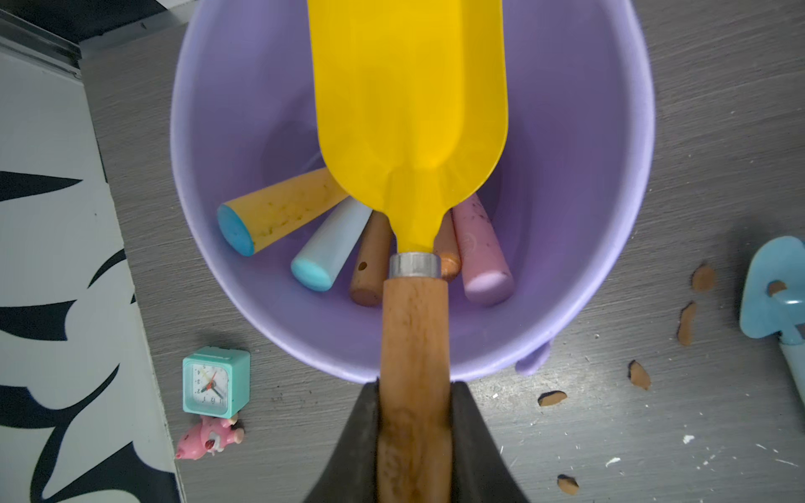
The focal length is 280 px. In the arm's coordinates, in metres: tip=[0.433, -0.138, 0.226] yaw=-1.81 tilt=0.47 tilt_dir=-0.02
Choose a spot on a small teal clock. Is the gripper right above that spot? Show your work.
Small teal clock: at (215, 380)
Going straight down, the gripper lands at: (410, 401)
Error right in the image ~ -0.235 m
Error up in the image ~ -0.091 m (measured in the arm's xy plane; from this camera angle, the point appears above the landing spot)
Image right, in the arm's axes = (cos(yaw), sin(yaw)) = (cos(-1.81), sin(-1.81)) = (-0.237, -0.972)
Image up, in the arm's axes = (-sin(yaw), cos(yaw)) = (0.972, -0.237)
Move = error right * image right + error up * image up = -0.235 * (-0.237, -0.972) + (-0.091) * (0.972, -0.237) = (-0.033, 0.250) m
Goal = tip + move = (0.433, -0.138) + (-0.033, 0.250) = (0.400, 0.112) m
Length of the move = sqrt((-0.033)**2 + 0.250**2) = 0.252 m
Lined up (within 0.02 m)? 0.252 >= 0.02, so no
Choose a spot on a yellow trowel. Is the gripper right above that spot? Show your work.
Yellow trowel: at (408, 109)
Going straight down, the gripper lands at: (410, 401)
Error right in the image ~ -0.002 m
Error up in the image ~ 0.095 m
Image right, in the arm's axes = (cos(yaw), sin(yaw)) = (cos(-1.81), sin(-1.81)) = (-0.237, -0.972)
Image up, in the arm's axes = (-sin(yaw), cos(yaw)) = (0.972, -0.237)
Move = error right * image right + error up * image up = -0.002 * (-0.237, -0.972) + 0.095 * (0.972, -0.237) = (0.093, -0.021) m
Goal = tip + move = (0.433, -0.138) + (0.093, -0.021) = (0.526, -0.159) m
Length of the move = sqrt(0.093**2 + (-0.021)**2) = 0.095 m
Lined up (within 0.02 m)? 0.095 >= 0.02, so no
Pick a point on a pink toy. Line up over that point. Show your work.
Pink toy: at (209, 436)
Going straight down, the gripper lands at: (410, 401)
Error right in the image ~ -0.250 m
Error up in the image ~ -0.155 m
Image right, in the arm's axes = (cos(yaw), sin(yaw)) = (cos(-1.81), sin(-1.81)) = (-0.237, -0.972)
Image up, in the arm's axes = (-sin(yaw), cos(yaw)) = (0.972, -0.237)
Move = error right * image right + error up * image up = -0.250 * (-0.237, -0.972) + (-0.155) * (0.972, -0.237) = (-0.091, 0.280) m
Goal = tip + move = (0.433, -0.138) + (-0.091, 0.280) = (0.342, 0.142) m
Length of the move = sqrt((-0.091)**2 + 0.280**2) = 0.294 m
Lined up before moving (within 0.02 m)? 0.294 >= 0.02, so no
